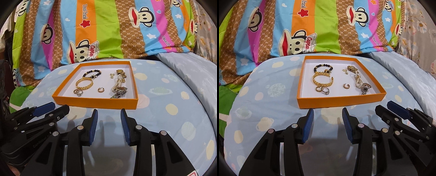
Question: Checking: how far is the small gold earring at pixel x=111, y=75 from my camera right now?
Answer: about 29cm

Question: Checking: how far is the gold cuff at pixel x=84, y=83 from my camera right now?
Answer: about 27cm

Question: Checking: how far is the silver watch at pixel x=120, y=92 from my camera right now?
Answer: about 20cm

Question: Checking: how far is the orange tray at pixel x=95, y=103 from my camera right now?
Answer: about 17cm

